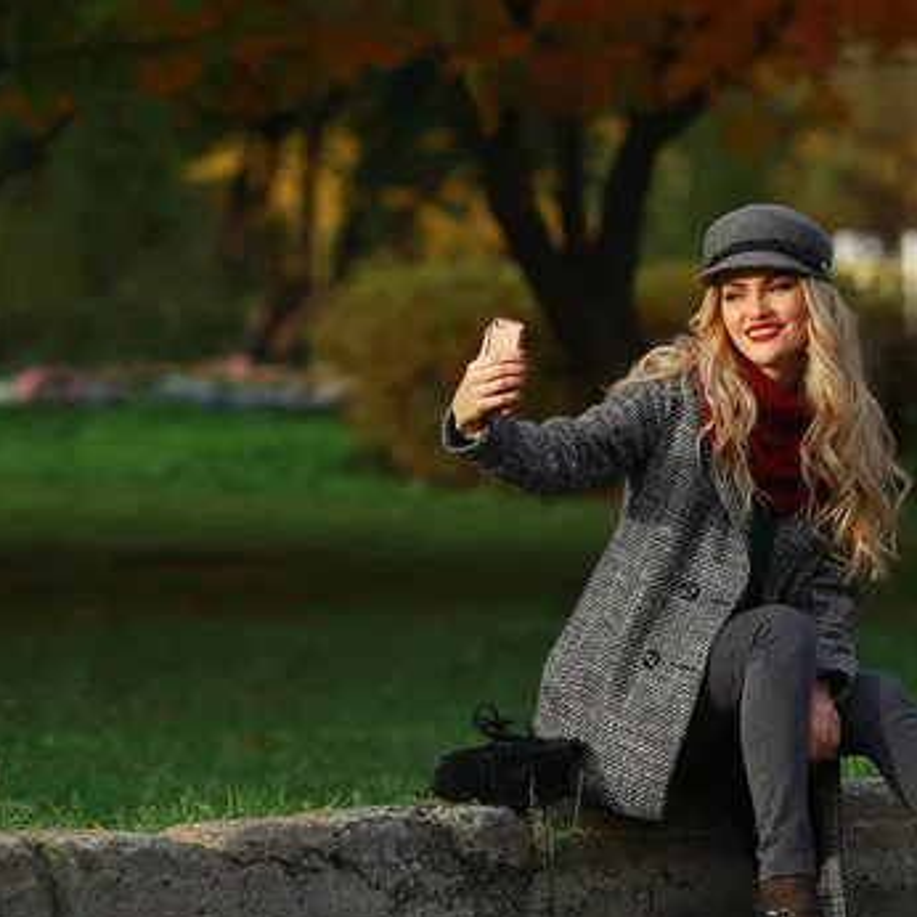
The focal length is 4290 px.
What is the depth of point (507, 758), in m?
7.47
